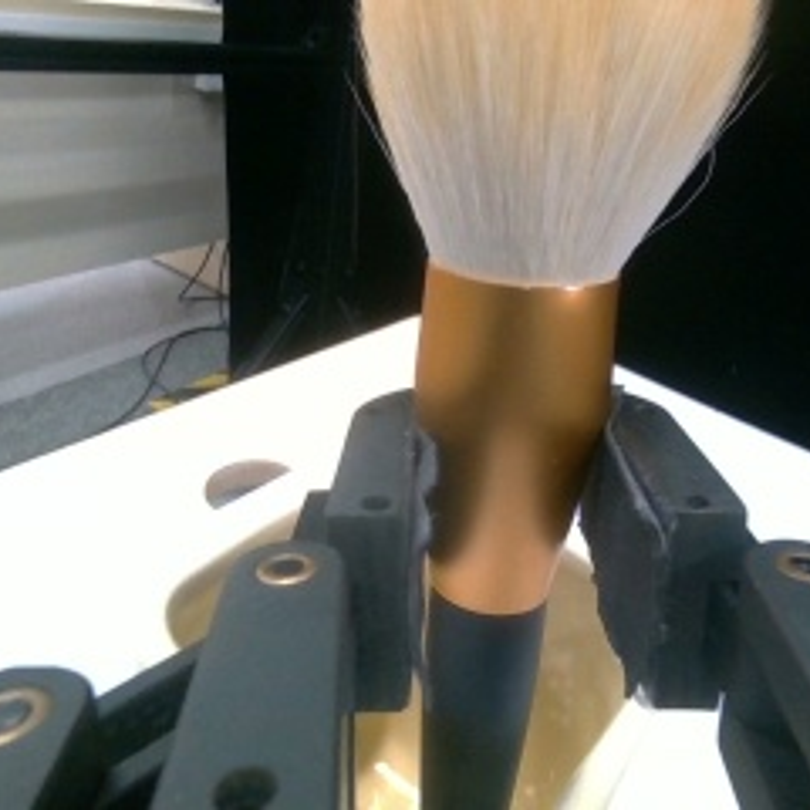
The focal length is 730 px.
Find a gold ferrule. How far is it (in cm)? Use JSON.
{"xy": [518, 345], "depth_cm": 8.3}
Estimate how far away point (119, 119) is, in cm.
136.4
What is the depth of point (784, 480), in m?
0.406
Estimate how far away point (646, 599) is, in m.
0.078
